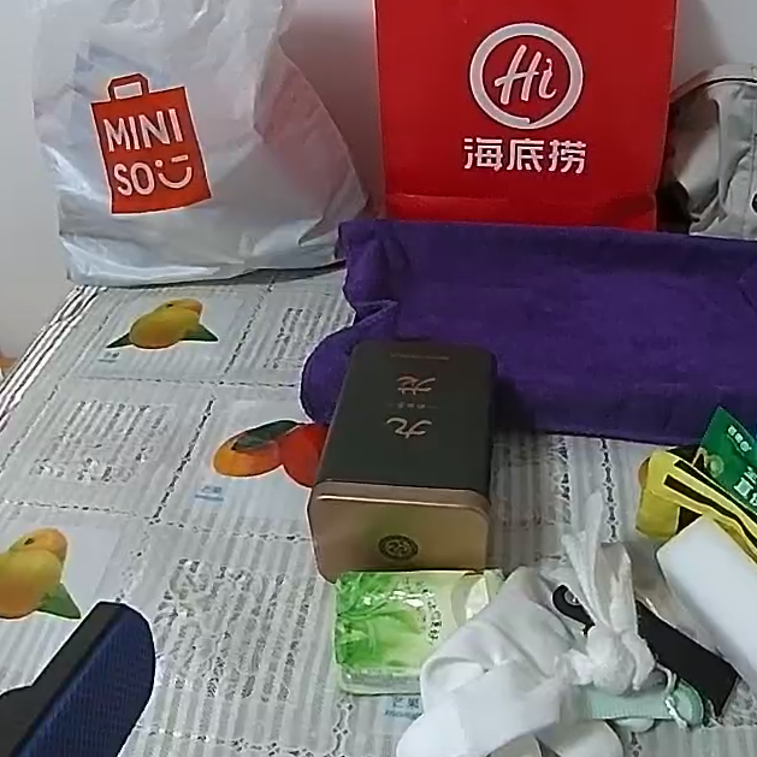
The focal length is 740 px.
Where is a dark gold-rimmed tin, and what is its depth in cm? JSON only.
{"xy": [402, 455], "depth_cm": 33.4}
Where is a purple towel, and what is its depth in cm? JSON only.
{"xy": [572, 319], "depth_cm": 53.4}
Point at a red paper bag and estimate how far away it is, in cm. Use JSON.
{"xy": [522, 69], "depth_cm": 51.8}
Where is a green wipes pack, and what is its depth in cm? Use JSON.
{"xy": [397, 624], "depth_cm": 30.5}
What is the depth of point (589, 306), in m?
0.55
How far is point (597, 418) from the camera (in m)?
0.43
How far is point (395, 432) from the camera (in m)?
0.34
